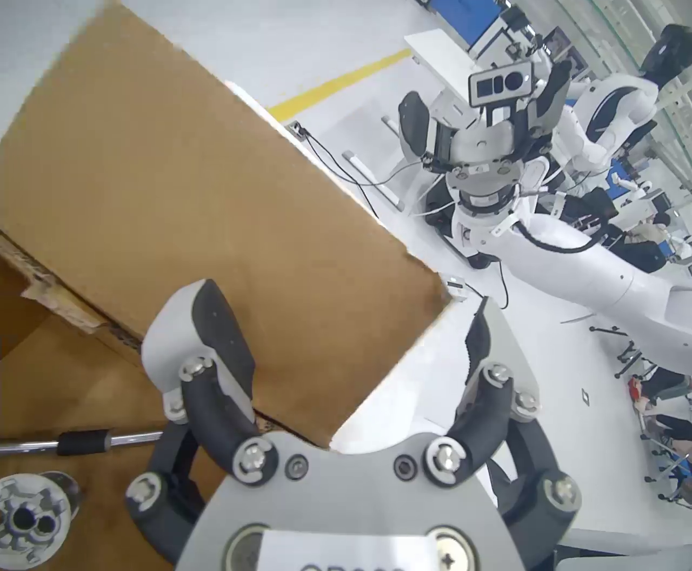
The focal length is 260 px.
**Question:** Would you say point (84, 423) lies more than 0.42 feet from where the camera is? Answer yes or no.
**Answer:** Yes

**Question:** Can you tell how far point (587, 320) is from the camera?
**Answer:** 8.8 feet

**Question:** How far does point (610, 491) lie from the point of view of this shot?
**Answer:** 5.9 feet

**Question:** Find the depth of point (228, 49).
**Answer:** 4.5 feet

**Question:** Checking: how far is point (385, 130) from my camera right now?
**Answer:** 6.4 feet

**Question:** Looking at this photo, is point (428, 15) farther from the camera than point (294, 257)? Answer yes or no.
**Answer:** Yes

